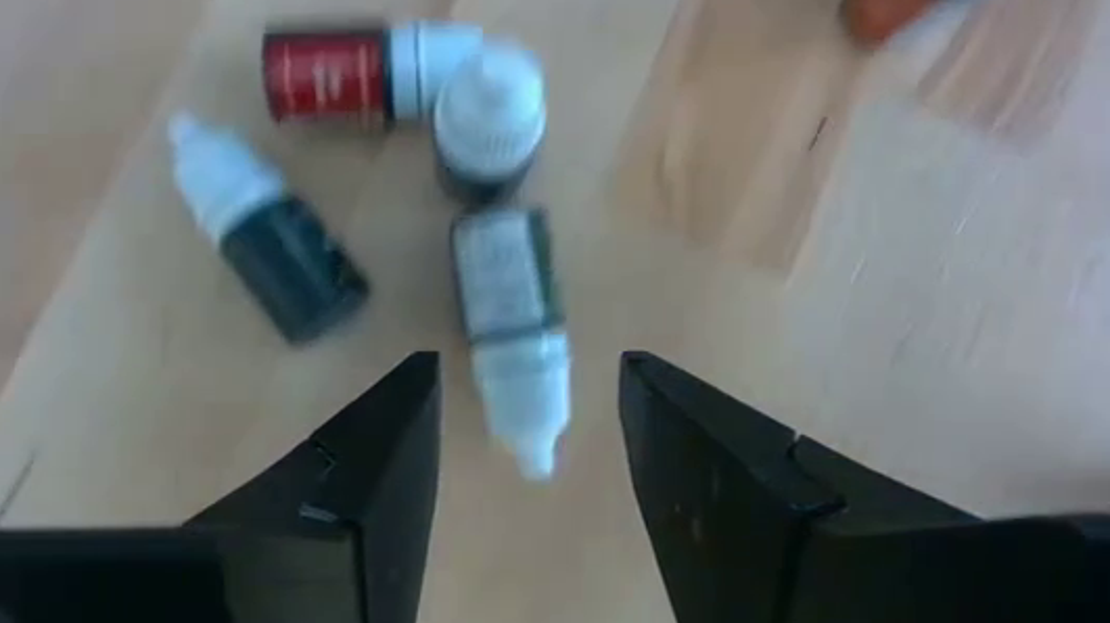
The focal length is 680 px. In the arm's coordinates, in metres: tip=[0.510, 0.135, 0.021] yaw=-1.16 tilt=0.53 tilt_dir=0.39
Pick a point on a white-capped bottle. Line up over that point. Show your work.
White-capped bottle: at (498, 237)
Going straight down, the gripper lands at: (540, 391)
Gap right in the picture ≈ -0.007 m
Gap up in the picture ≈ 0.026 m
Picture right, in the arm's axes = (cos(yaw), sin(yaw)) = (cos(-1.16), sin(-1.16)) = (0.399, -0.917)
Picture up, in the arm's axes = (-sin(yaw), cos(yaw)) = (0.917, 0.399)
Move = gap right × picture right + gap up × picture up = -0.007 × (0.399, -0.917) + 0.026 × (0.917, 0.399) = (0.021, 0.017) m
New position = tip + move = (0.510, 0.135) + (0.021, 0.017) = (0.531, 0.152) m
Distance to move = √(0.021² + 0.017²) = 0.027 m
Lined up before the move (within 0.02 m)? 0.027 ≥ 0.02, so no
